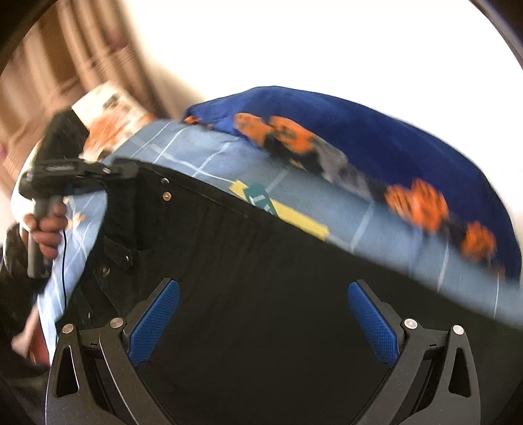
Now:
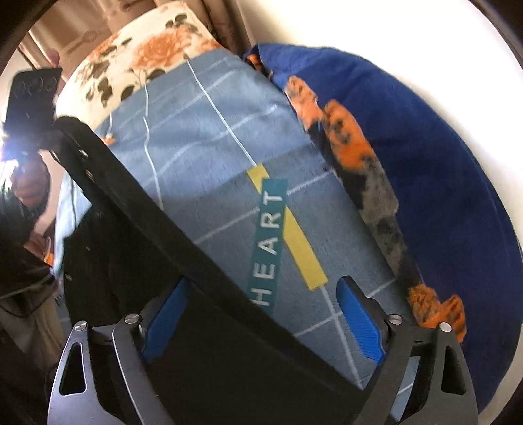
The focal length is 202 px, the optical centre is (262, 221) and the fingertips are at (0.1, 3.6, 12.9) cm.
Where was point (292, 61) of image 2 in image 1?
[228, 107]
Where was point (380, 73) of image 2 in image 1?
[294, 90]
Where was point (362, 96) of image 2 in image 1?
[290, 106]
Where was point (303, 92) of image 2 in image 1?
[250, 120]
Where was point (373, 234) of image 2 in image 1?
[339, 184]
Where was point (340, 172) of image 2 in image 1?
[298, 158]
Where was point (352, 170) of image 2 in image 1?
[306, 152]
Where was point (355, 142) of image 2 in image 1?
[299, 134]
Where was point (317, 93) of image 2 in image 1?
[260, 116]
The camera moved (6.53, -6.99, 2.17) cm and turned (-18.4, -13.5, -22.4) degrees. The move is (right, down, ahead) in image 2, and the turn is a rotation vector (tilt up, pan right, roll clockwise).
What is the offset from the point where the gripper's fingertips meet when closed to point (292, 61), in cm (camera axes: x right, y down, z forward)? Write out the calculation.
Match in image 1: (228, 107)
Lens distortion: too large to triangulate
Depth by eye ≈ 20.1 cm
Right of the camera ≈ 3.9 cm
Down from the camera ≈ -21.0 cm
Offset = (right, down, depth) - fingertips = (3.9, -21.0, 20.1) - (0.1, 3.6, 12.9) = (3.8, -24.6, 7.2) cm
Between the fingers? no
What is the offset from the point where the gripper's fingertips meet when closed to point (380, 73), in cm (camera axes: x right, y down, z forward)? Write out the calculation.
Match in image 1: (294, 90)
Lens distortion: too large to triangulate
Depth by eye ≈ 14.1 cm
Right of the camera ≈ 12.4 cm
Down from the camera ≈ -15.6 cm
Offset = (right, down, depth) - fingertips = (12.4, -15.6, 14.1) - (0.1, 3.6, 12.9) = (12.3, -19.2, 1.2) cm
Between the fingers? no
